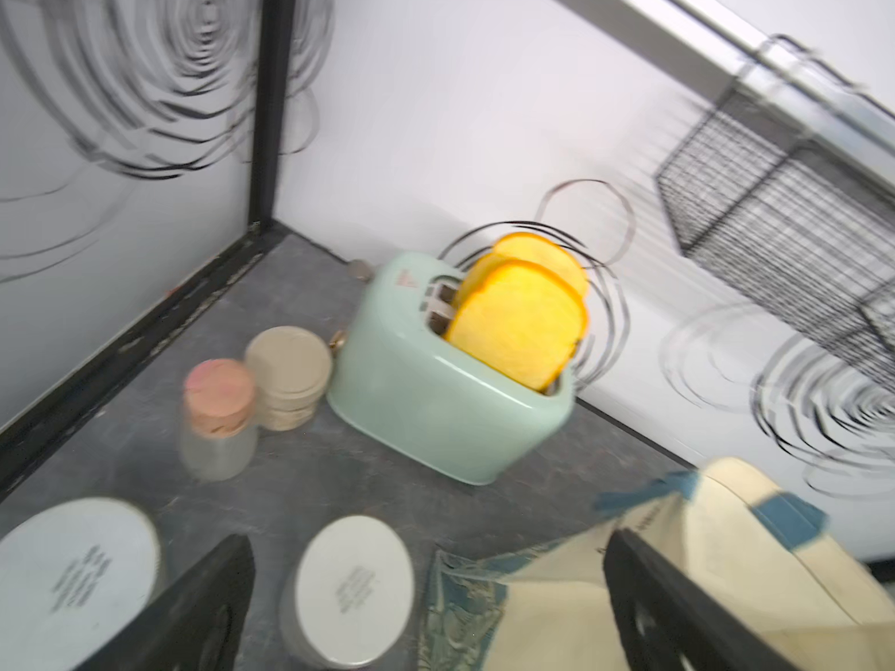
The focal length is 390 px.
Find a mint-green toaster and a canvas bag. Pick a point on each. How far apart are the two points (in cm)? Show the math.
Mint-green toaster: pixel (413, 390), depth ≈ 35.4 cm
Canvas bag: pixel (822, 593), depth ≈ 31.0 cm
Gap in the image plane ≈ 36.2 cm
Depth gap = 35.4 − 31.0 = 4.4 cm
Total distance = √(gap in the image plane² + depth gap²) = √(36.2² + 4.4²) = 36.5 cm
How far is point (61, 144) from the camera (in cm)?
28.7
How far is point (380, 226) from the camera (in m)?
0.58
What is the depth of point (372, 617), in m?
0.26
